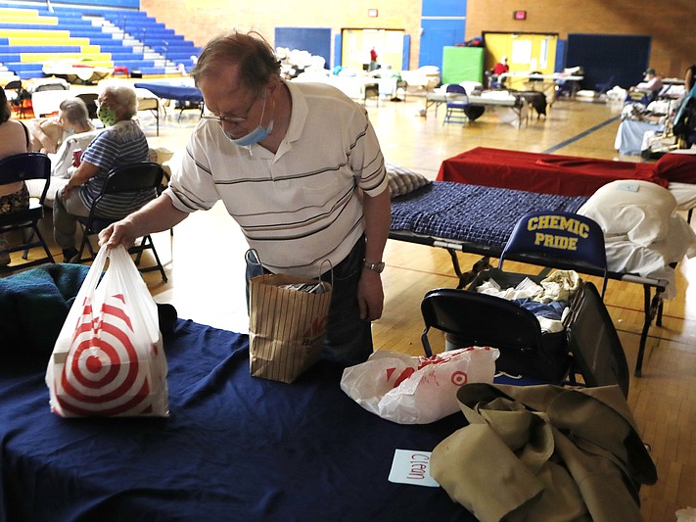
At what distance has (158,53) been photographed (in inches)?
908

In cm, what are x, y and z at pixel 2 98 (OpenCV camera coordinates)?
(-199, -93, 403)

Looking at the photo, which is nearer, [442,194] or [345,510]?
[345,510]

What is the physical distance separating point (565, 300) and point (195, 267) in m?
2.69

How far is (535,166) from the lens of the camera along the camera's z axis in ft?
18.7

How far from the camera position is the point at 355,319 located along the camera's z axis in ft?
6.70

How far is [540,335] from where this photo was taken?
231cm

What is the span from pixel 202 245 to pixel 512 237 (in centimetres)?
267

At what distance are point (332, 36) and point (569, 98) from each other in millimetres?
8170

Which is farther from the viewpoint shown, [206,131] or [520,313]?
[520,313]

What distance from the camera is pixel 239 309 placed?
391 centimetres

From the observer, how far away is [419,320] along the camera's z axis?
3.85 metres

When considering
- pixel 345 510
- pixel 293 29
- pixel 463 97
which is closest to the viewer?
pixel 345 510

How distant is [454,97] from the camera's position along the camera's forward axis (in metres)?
12.6

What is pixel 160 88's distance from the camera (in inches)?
476

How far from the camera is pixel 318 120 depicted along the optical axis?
1.78 m

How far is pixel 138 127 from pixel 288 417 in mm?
3380

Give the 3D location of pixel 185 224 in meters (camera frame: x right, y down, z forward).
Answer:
(-1.34, -0.30, 5.73)

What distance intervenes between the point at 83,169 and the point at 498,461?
360 centimetres

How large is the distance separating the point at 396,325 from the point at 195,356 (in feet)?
6.78

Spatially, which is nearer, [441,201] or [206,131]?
[206,131]

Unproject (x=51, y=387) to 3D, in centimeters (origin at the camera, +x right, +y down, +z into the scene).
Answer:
(-63, 27, 149)

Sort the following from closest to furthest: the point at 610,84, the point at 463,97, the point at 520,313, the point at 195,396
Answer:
1. the point at 195,396
2. the point at 520,313
3. the point at 463,97
4. the point at 610,84
